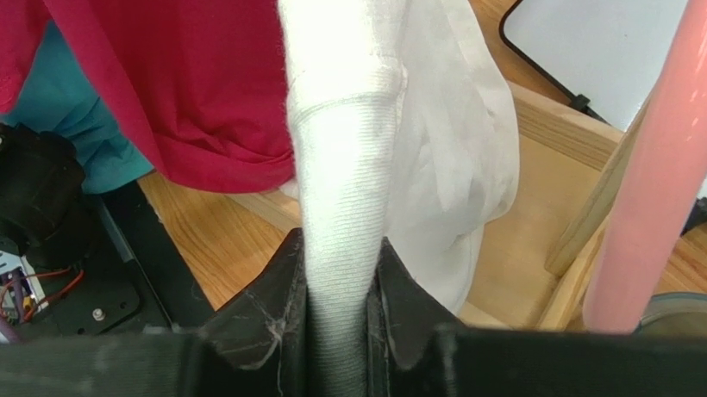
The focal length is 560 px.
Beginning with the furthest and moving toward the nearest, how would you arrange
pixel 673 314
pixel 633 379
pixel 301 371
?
1. pixel 673 314
2. pixel 301 371
3. pixel 633 379

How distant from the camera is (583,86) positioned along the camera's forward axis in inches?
21.99

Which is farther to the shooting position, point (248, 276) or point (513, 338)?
point (248, 276)

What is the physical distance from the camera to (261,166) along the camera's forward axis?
46.9cm

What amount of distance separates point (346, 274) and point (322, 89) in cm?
3.4

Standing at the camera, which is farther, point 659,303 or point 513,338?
point 659,303

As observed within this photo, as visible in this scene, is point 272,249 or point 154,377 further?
point 272,249

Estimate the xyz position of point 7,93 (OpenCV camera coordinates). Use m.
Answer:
(-0.234, -0.071, 0.367)

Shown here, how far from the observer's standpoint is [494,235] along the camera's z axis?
51.3 cm

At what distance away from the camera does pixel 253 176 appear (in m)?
0.468

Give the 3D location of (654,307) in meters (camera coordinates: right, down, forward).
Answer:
(0.214, 0.077, 0.397)

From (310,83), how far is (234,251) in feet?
1.454

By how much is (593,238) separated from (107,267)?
424mm

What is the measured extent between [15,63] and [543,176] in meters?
0.453

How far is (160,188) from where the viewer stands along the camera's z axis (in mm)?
561

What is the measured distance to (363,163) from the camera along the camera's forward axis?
0.099 meters

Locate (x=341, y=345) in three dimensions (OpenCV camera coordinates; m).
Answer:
(-0.002, 0.027, 0.103)

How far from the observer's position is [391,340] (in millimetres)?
79

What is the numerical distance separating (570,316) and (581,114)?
0.201 metres

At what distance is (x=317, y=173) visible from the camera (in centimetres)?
10.0

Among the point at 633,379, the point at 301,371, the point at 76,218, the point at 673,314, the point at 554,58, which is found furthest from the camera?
the point at 554,58

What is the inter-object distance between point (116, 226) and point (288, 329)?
1.662 feet

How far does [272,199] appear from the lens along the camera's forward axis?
51.1cm
